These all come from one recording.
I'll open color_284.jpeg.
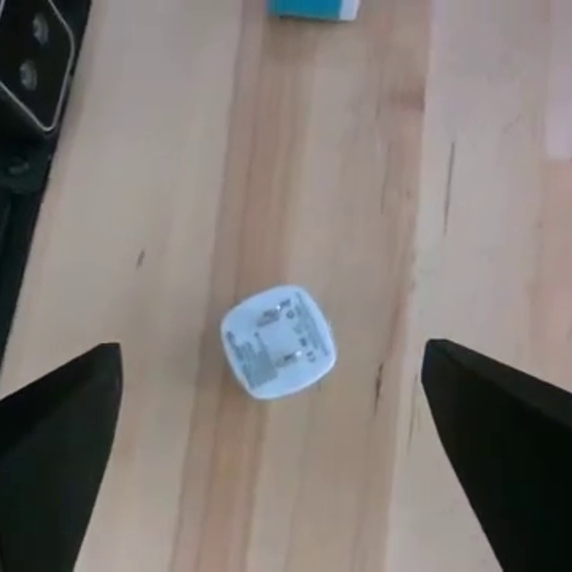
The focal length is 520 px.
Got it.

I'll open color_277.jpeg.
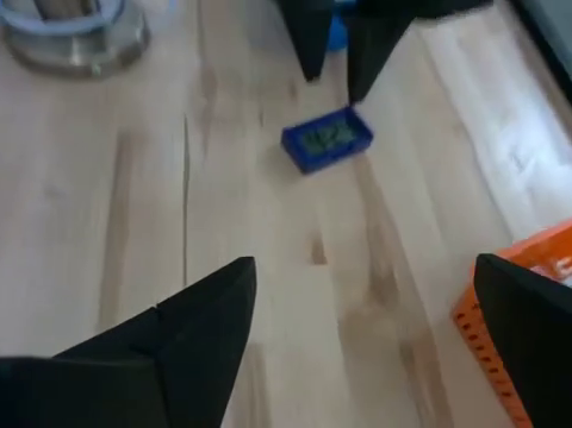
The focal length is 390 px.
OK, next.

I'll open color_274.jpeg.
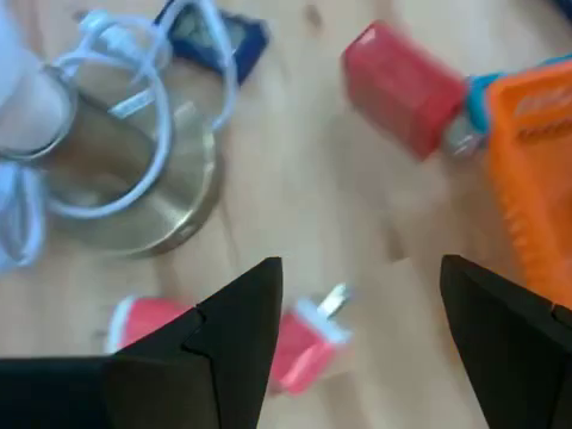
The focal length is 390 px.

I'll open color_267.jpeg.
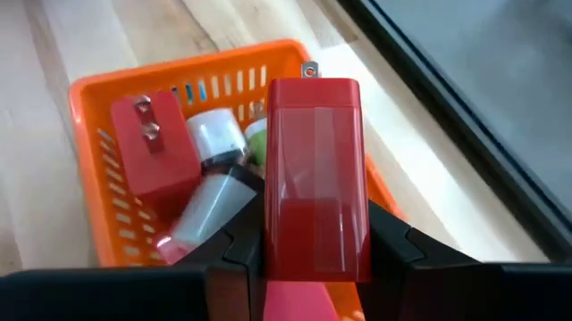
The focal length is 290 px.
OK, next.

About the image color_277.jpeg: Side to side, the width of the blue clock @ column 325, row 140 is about 3.7 cm.
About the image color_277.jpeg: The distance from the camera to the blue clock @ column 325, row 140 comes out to 28.8 cm.
